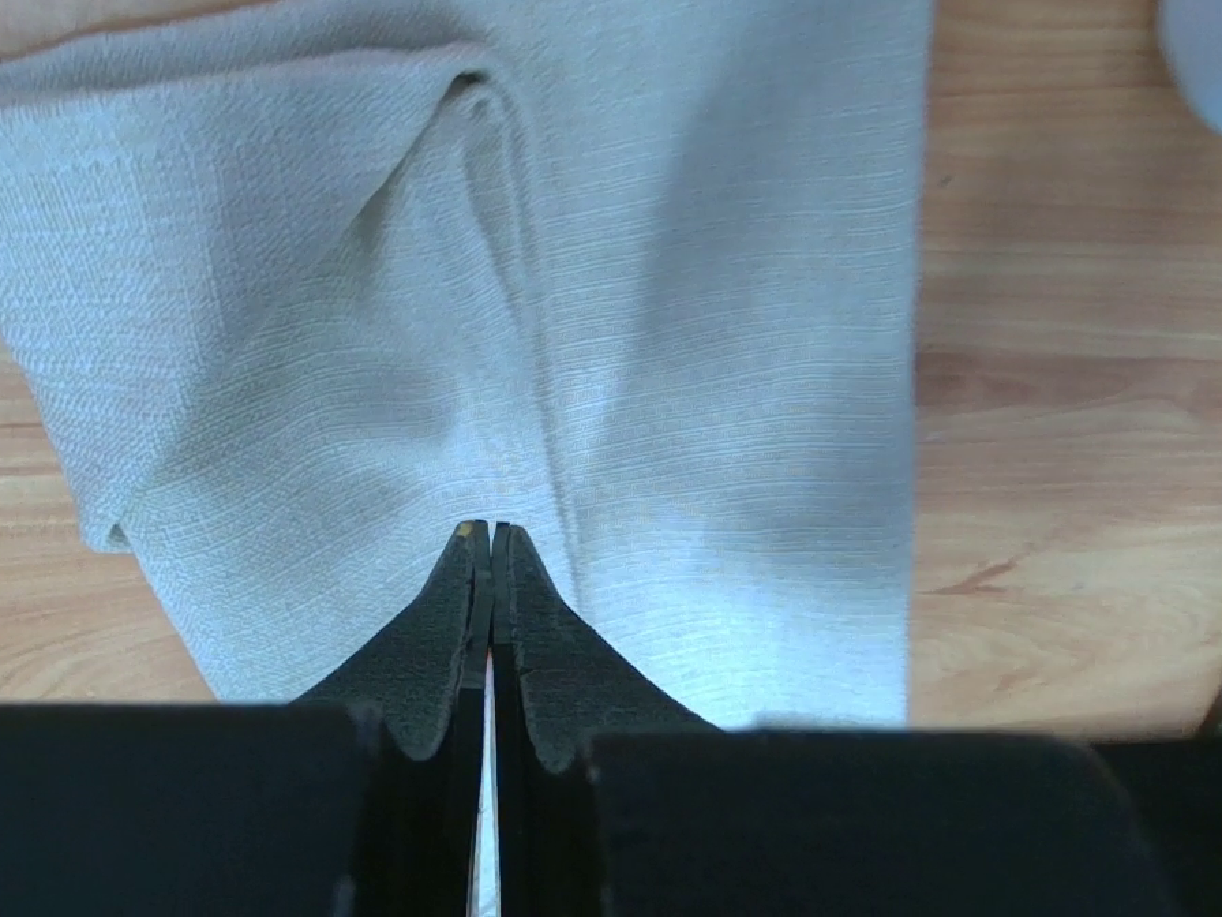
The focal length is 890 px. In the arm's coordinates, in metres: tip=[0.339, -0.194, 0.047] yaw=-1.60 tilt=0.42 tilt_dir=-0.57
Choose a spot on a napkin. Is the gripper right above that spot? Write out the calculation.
Napkin: pixel (719, 303)
Where the gripper would land: (452, 434)
Error right in the picture: about 0.056 m
Error up in the picture: about 0.025 m
Picture right, in the arm's axes = (cos(yaw), sin(yaw)) = (cos(-1.60), sin(-1.60)) = (-0.029, -1.000)
Picture up, in the arm's axes = (-sin(yaw), cos(yaw)) = (1.000, -0.029)
Move = error right * picture right + error up * picture up = 0.056 * (-0.029, -1.000) + 0.025 * (1.000, -0.029) = (0.023, -0.057) m
Target = tip + move = (0.339, -0.194) + (0.023, -0.057) = (0.362, -0.251) m
Distance to move = sqrt(0.023^2 + (-0.057)^2) = 0.061 m
Lined up (within 0.02 m)? 0.061 >= 0.02, so no
